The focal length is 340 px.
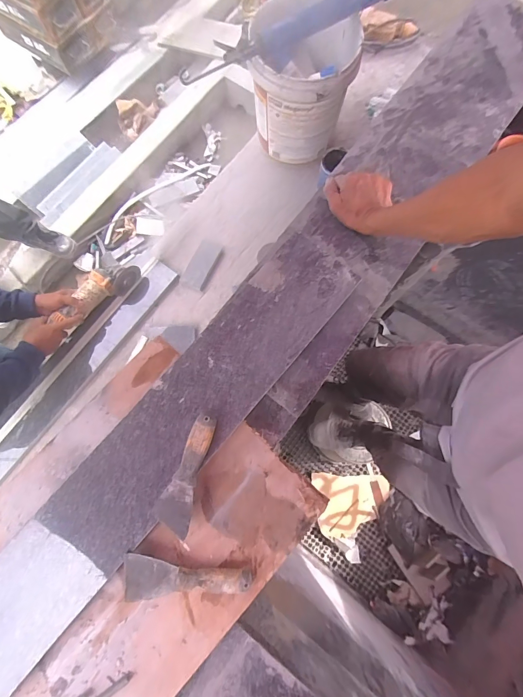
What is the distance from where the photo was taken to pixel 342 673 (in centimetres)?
57.5

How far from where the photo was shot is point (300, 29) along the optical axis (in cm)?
90.2

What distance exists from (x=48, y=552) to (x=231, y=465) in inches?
11.45

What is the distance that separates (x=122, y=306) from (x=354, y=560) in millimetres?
1494

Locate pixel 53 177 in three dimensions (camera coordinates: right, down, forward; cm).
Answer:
(-127.9, -105.3, 206.0)

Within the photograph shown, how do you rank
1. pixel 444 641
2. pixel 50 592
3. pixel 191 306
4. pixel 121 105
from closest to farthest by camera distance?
pixel 50 592 < pixel 191 306 < pixel 444 641 < pixel 121 105

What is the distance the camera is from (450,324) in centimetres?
163.4

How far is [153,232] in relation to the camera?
201.4 centimetres

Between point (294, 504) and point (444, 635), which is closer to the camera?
point (294, 504)

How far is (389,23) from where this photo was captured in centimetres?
123.9

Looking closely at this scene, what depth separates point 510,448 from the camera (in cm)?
28.3

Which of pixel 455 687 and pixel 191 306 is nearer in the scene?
pixel 191 306

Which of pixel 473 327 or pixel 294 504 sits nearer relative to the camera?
pixel 294 504

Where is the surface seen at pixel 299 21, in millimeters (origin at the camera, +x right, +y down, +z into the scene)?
(98, -854, 874)

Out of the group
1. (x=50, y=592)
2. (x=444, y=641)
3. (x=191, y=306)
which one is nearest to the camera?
(x=50, y=592)

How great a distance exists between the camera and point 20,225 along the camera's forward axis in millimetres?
1590

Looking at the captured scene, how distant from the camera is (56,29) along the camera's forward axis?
1.766m

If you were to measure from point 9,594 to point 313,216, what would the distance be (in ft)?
2.532

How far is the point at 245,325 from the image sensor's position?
0.551 m

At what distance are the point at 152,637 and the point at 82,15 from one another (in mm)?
2739

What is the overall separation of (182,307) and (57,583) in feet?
2.473

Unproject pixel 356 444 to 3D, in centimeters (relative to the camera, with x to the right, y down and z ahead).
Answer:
(36.0, 36.2, 126.6)

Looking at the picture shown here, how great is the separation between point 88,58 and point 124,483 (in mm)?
2617
